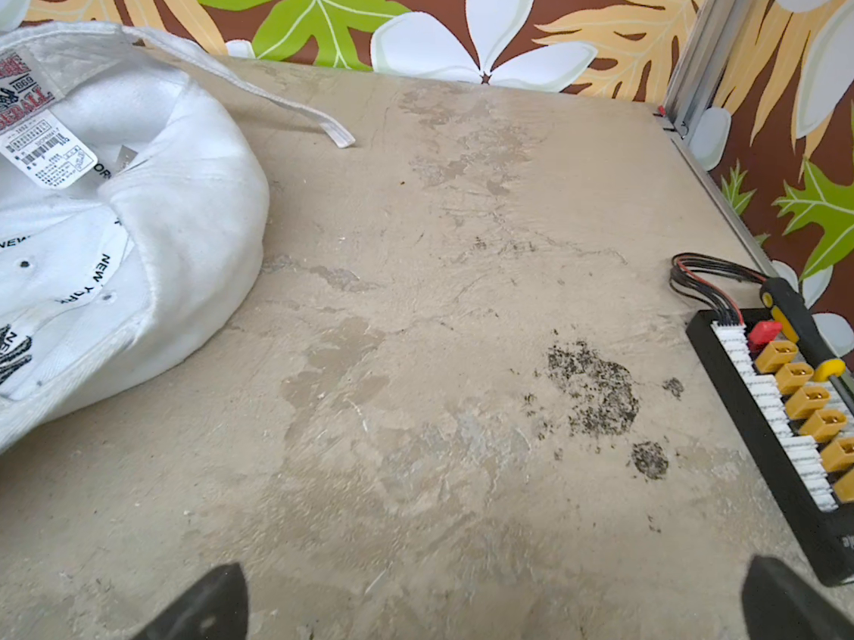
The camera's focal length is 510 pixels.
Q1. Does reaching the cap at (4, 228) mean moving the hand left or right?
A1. left

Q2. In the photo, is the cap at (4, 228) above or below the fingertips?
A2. above

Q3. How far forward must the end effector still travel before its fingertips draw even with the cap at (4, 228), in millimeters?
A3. approximately 195 mm

